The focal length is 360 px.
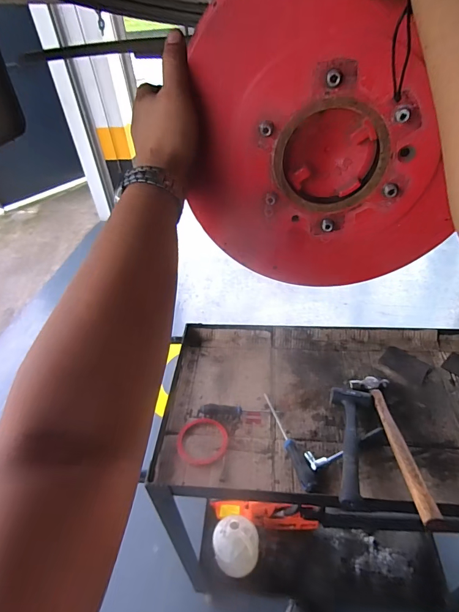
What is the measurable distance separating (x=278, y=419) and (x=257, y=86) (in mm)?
686

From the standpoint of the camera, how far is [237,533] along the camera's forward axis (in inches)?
43.89

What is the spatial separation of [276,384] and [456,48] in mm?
779

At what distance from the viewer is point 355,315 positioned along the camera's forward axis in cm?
230.1

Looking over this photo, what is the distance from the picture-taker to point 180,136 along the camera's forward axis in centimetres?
33.1

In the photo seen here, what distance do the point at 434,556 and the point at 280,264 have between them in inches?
52.45

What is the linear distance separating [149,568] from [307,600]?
56.8cm

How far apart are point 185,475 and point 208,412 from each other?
0.147 m

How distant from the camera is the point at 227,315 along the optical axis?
2.380m

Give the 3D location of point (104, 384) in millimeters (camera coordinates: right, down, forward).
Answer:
(-87, 54, 249)

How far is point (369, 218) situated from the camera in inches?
15.32

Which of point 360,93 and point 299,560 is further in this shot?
point 299,560

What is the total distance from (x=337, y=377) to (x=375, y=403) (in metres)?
0.120

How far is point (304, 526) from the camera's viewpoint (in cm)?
126.7

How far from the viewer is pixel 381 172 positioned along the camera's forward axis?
35.5 centimetres

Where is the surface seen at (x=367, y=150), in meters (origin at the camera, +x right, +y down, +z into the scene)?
(0.140, -0.158, 0.364)

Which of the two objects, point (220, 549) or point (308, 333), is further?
point (220, 549)

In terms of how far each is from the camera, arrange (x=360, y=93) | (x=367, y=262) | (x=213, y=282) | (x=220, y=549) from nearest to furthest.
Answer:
(x=360, y=93) < (x=367, y=262) < (x=220, y=549) < (x=213, y=282)

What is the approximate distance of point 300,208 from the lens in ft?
1.279

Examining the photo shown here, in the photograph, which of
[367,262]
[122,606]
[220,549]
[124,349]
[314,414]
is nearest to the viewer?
[124,349]

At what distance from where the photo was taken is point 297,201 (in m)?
0.384

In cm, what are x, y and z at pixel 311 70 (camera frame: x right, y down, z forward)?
(7.0, -20.2, 30.7)

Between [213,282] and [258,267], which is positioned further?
[213,282]
